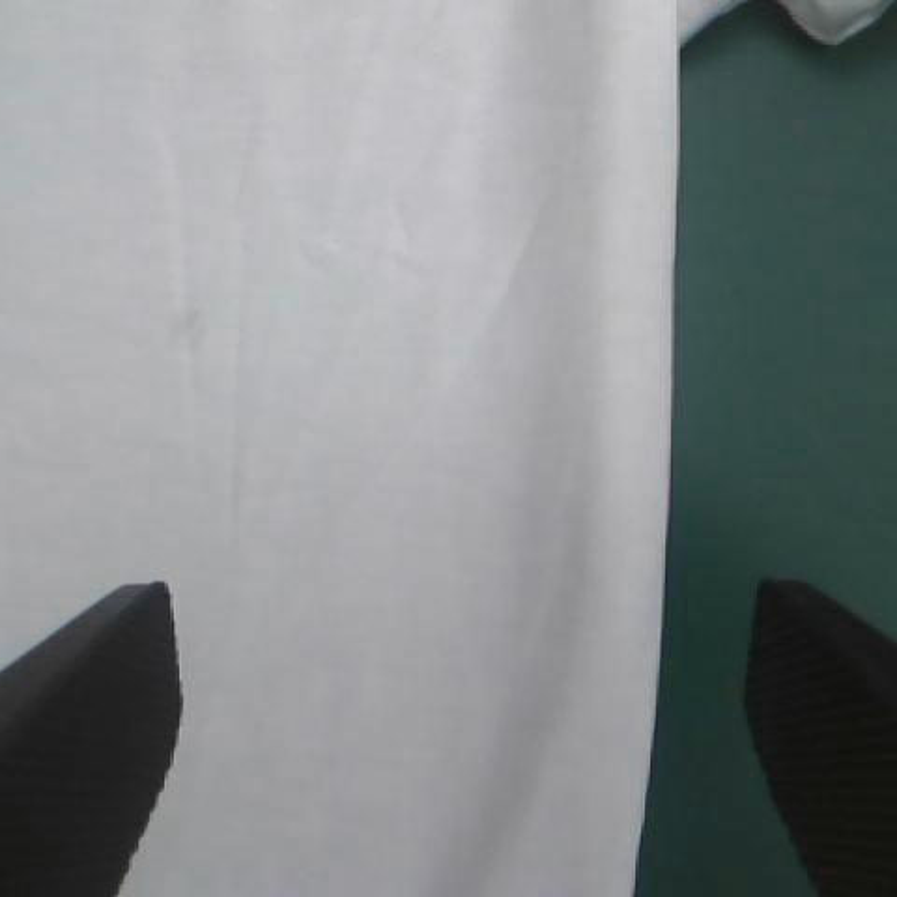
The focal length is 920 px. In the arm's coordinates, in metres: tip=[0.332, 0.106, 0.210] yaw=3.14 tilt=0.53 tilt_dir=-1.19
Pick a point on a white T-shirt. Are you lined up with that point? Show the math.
White T-shirt: pixel (258, 303)
Going straight down, the gripper lands at: (548, 588)
Error right in the picture ≈ -0.082 m
Error up in the picture ≈ 0.078 m
Picture right, in the arm's axes = (cos(yaw), sin(yaw)) = (cos(3.14), sin(3.14)) = (-1.000, 0.002)
Picture up, in the arm's axes = (-sin(yaw), cos(yaw)) = (-0.002, -1.000)
Move = error right * picture right + error up * picture up = -0.082 * (-1.000, 0.002) + 0.078 * (-0.002, -1.000) = (0.082, -0.078) m
Goal = tip + move = (0.332, 0.106) + (0.082, -0.078) = (0.414, 0.028) m
Length of the move = sqrt(0.082^2 + (-0.078)^2) = 0.113 m
Lined up (within 0.02 m)? 0.113 >= 0.02, so no
